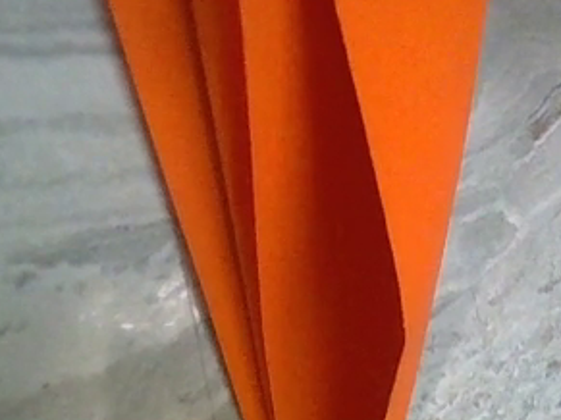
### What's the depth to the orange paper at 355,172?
76 mm

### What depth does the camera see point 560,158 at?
110 mm

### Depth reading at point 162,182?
68 mm

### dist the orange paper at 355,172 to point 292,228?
9 mm

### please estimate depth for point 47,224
62 mm

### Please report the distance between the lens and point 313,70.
71 mm

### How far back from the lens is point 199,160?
68 mm

